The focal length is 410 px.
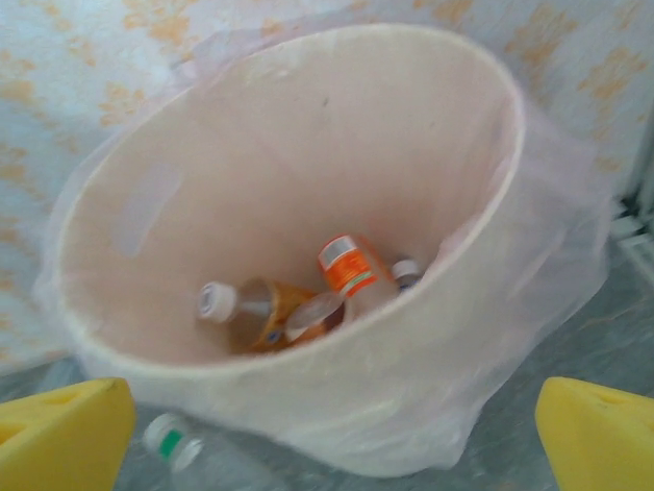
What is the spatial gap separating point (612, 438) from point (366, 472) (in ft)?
1.149

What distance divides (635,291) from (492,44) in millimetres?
284

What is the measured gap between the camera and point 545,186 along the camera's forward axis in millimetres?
163

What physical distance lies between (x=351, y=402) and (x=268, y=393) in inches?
1.43

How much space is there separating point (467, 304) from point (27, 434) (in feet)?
0.424

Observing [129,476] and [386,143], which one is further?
[129,476]

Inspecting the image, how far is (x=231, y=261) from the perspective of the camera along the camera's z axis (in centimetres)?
37.5

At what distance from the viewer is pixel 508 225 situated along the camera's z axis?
152 millimetres

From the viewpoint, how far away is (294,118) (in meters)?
0.346

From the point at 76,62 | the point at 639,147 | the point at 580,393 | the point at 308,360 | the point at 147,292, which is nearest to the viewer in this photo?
the point at 580,393

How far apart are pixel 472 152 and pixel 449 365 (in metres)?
0.144

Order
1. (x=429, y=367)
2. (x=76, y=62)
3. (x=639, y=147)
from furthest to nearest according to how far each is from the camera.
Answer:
(x=639, y=147)
(x=76, y=62)
(x=429, y=367)

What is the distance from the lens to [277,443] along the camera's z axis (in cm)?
42.1

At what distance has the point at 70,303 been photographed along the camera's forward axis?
0.637 feet

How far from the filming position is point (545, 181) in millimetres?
163

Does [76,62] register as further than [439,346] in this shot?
Yes

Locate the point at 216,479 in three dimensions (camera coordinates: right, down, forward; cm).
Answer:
(-11.4, 24.0, 41.9)

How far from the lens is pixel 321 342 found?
138 mm

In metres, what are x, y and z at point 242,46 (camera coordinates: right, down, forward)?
(-0.069, -0.161, 0.328)

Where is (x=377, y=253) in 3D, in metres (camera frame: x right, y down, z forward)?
(0.057, 0.009, 0.458)

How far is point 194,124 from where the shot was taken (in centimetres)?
31.8

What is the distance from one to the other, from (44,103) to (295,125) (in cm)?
21.4
